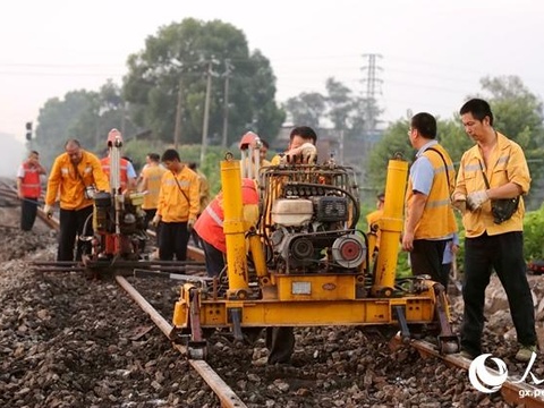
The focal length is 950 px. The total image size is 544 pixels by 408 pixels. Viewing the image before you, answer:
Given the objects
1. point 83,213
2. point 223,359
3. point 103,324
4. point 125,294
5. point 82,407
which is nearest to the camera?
point 82,407

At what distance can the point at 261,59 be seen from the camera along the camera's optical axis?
7143 cm

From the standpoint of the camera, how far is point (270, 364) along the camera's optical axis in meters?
6.54

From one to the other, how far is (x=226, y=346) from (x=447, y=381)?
6.93 ft

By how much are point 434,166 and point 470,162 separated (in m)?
0.26

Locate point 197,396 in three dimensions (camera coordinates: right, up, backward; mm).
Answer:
(-435, -1124, -5563)

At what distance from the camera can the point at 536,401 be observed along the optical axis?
4.86 m

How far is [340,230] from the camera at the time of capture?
19.9 feet

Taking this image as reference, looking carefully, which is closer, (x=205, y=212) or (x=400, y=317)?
(x=400, y=317)

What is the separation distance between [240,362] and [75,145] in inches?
237

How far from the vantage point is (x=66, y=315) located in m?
9.02

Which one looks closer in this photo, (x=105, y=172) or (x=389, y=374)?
(x=389, y=374)

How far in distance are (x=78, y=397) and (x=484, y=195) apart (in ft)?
9.45

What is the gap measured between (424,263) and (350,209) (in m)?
0.86

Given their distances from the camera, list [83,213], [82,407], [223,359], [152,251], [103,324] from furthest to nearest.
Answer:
[152,251], [83,213], [103,324], [223,359], [82,407]

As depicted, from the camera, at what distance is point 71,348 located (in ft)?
23.4

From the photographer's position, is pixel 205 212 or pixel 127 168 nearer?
pixel 205 212

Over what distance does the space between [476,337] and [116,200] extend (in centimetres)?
631

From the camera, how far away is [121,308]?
9340 millimetres

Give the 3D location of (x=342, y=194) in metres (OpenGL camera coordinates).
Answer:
(0.47, 0.06, -6.34)

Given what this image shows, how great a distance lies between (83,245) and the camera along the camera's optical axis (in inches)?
484

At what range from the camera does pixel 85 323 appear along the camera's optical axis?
857 centimetres

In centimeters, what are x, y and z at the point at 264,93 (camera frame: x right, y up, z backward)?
(-54, 801, -6894)
